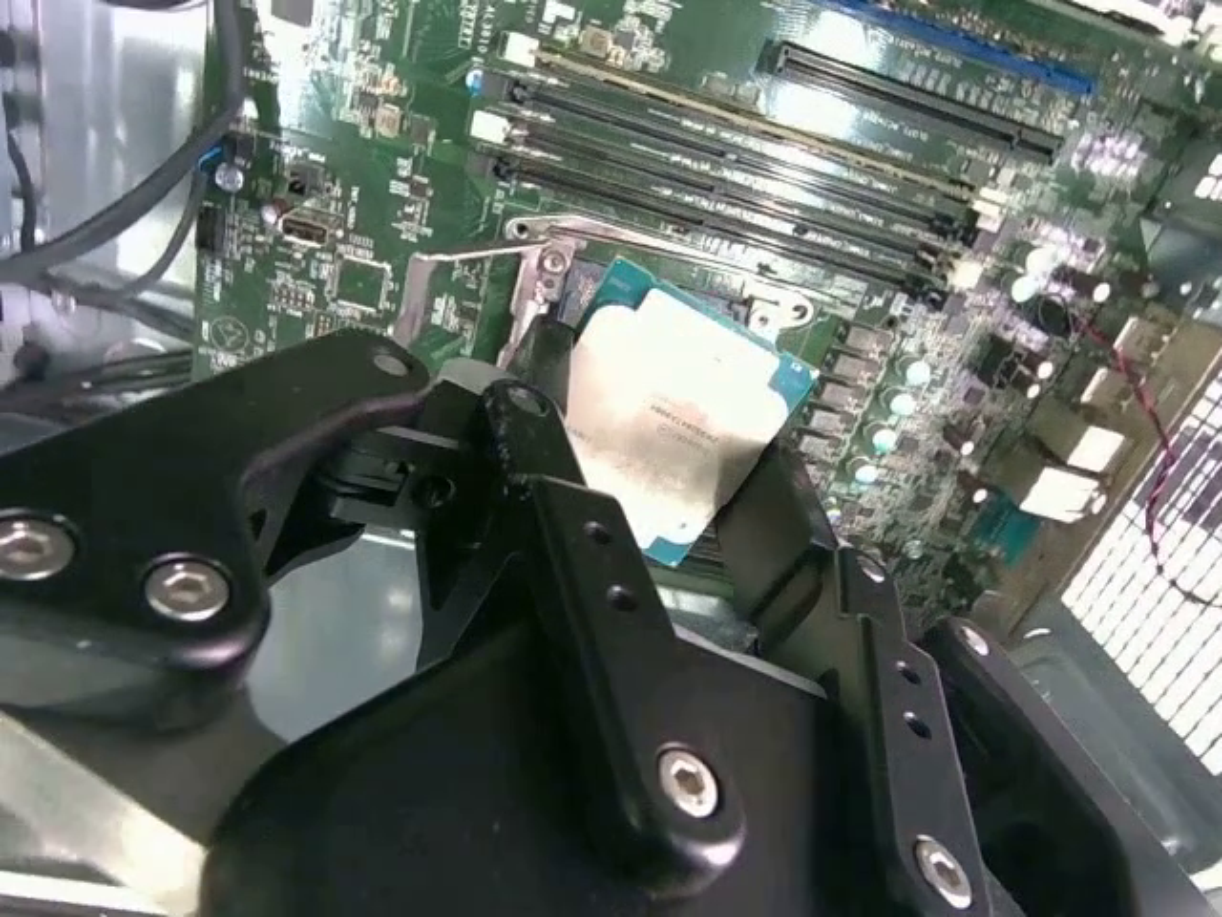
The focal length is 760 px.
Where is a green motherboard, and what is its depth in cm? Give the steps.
Position in the image: (905, 186)
Opposite edges: (226, 147), (1165, 341)
Apparent size = √((1165 − 226)² + (341 − 147)²) = 959 px
True size ≈ 30.1 cm
Depth = focal length × true size ÷ apparent size = 760 × 30.1 ÷ 959 = 23.9 cm
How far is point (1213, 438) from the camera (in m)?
0.22
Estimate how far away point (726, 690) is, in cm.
8.5
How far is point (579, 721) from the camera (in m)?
0.07
